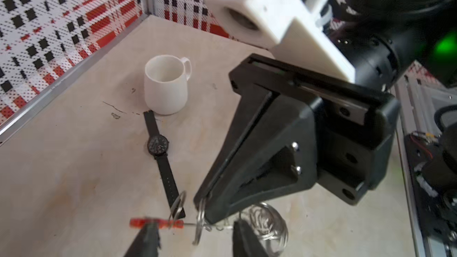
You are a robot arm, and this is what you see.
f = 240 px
> Determine if the end effector, advanced 90 cm along its pointing direction, would still be short of the white ceramic mug at (167, 70).
No
> Please report the distance between the fingertips and the black wristwatch at (158, 143). I need it in cm.
About 36.6 cm
> sideways offset the white ceramic mug at (167, 70) vs gripper
I need it in cm.
5.2 cm to the left
